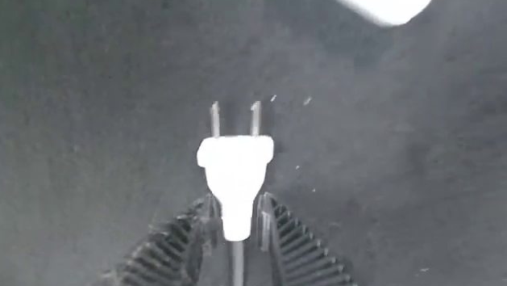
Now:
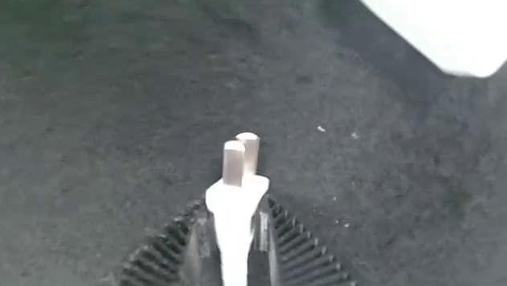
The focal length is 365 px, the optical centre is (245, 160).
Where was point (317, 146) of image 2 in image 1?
[271, 116]
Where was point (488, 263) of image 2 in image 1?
[465, 210]
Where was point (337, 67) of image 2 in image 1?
[276, 37]
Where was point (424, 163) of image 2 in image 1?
[380, 119]
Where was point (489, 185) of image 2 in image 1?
[451, 132]
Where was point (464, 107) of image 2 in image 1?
[411, 57]
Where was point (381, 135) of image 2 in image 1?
[332, 97]
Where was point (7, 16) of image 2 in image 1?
out of view
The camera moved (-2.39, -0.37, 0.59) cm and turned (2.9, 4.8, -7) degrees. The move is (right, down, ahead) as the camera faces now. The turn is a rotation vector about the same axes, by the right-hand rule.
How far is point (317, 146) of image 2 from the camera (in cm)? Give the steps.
In image 1: (271, 116)
Lens distortion: small
With the camera's turn undone = (271, 116) rotated by (-2.9, -4.8, 7) degrees = (244, 136)
Disparity in x = 244 − 317 = -73 px
Pixels from centre = 244 − 245 = -1 px
Depth = (focal length × move right − pixels from centre × move ahead) ÷ disparity = (365 × (-2.39) − (-1) × 0.59) ÷ (-73) = (-872.35 − (-0.59)) ÷ (-73) = -871.76 ÷ (-73) = 11.9 cm
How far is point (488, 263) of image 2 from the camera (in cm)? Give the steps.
In image 1: (465, 210)
Lens distortion: small
With the camera's turn undone = (465, 210) rotated by (-2.9, -4.8, 7) degrees = (419, 250)
Disparity in x = 419 − 488 = -69 px
Pixels from centre = 419 − 245 = 174 px
Depth = (focal length × move right − pixels from centre × move ahead) ÷ disparity = (365 × (-2.39) − 174 × 0.59) ÷ (-69) = (-872.35 − 102.66) ÷ (-69) = -975.01 ÷ (-69) = 14.1 cm
